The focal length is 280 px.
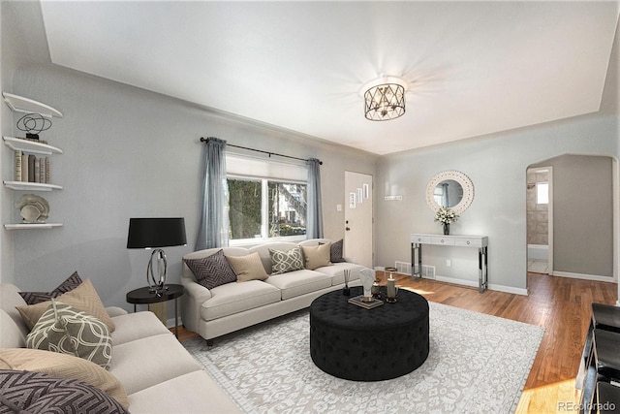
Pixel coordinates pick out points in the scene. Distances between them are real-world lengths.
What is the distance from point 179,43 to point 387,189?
16.4 ft

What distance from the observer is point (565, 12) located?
71.1 inches

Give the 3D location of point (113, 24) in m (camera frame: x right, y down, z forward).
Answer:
(-1.36, -1.26, 1.94)

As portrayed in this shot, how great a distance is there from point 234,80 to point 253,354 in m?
2.61

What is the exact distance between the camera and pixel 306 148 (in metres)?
4.94

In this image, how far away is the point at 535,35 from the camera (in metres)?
2.03

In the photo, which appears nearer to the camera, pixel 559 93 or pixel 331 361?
pixel 331 361

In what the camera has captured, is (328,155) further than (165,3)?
Yes

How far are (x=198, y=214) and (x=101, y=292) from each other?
1255 mm

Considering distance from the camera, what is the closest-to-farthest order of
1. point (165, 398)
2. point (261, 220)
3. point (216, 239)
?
point (165, 398)
point (216, 239)
point (261, 220)

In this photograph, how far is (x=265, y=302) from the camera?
312cm

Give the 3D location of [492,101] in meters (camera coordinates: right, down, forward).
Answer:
(2.10, -1.21, 3.22)

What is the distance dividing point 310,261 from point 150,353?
2594 mm

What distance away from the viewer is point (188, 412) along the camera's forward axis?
1.21 meters

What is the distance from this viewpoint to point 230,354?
2.62 meters

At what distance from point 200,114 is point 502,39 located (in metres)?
3.20

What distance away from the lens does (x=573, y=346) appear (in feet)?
8.79

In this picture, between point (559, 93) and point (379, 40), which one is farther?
point (559, 93)

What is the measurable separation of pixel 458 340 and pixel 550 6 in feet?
9.20

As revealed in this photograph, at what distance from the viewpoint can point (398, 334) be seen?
222 centimetres

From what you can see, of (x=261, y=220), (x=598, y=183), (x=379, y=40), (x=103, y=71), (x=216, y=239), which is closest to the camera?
(x=379, y=40)

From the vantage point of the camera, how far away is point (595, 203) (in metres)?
5.32

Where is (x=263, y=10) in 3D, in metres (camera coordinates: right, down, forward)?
(-0.29, -1.25, 1.78)
